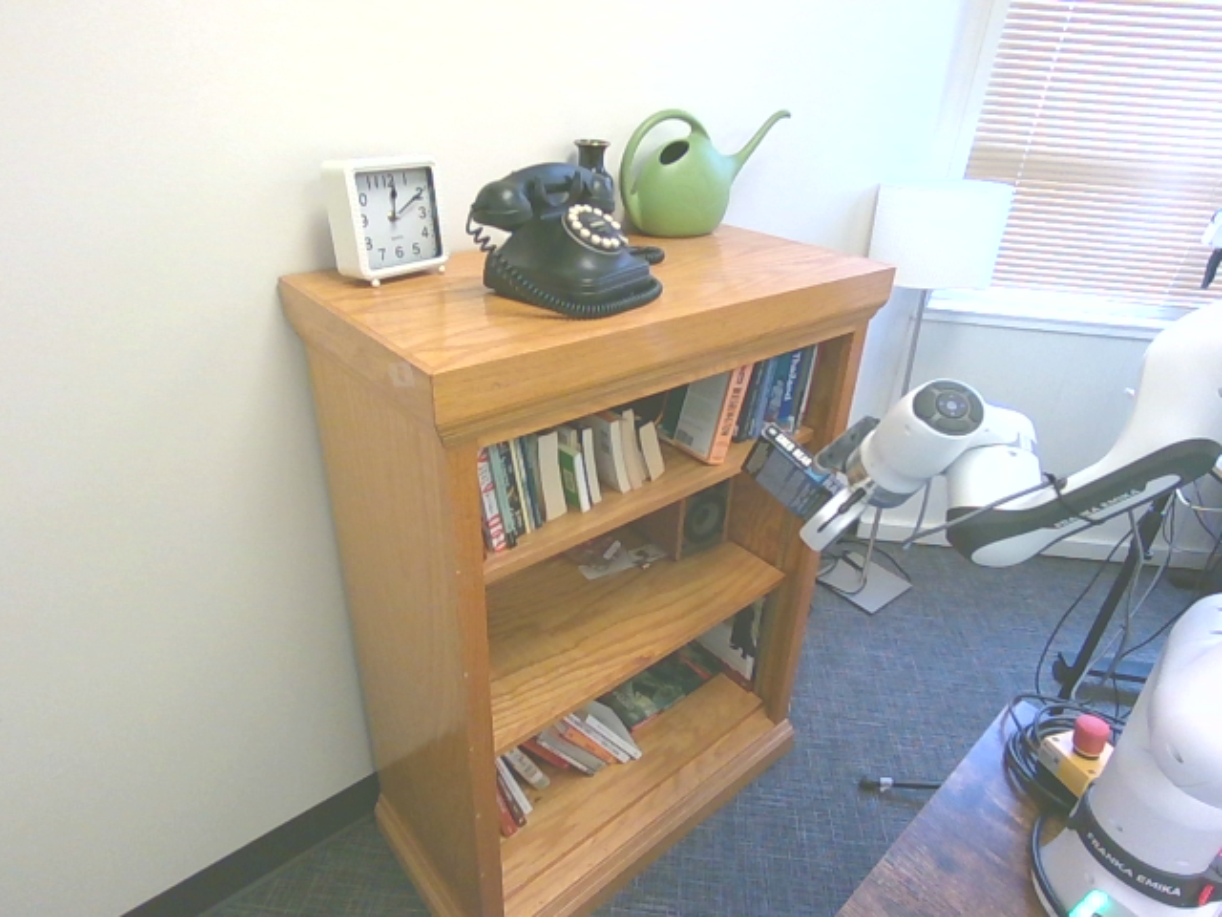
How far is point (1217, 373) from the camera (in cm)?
60.5
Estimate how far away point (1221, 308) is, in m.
0.618
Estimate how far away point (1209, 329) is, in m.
0.614
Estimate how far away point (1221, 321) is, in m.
0.608
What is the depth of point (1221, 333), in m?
0.604
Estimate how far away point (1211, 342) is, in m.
0.609
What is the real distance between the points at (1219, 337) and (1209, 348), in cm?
1.0
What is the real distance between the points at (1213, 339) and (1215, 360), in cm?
1.8
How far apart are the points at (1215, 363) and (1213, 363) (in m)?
0.001
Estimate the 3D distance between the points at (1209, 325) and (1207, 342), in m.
0.016
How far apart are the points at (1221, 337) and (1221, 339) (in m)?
0.002
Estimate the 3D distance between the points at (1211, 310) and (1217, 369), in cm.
5.7
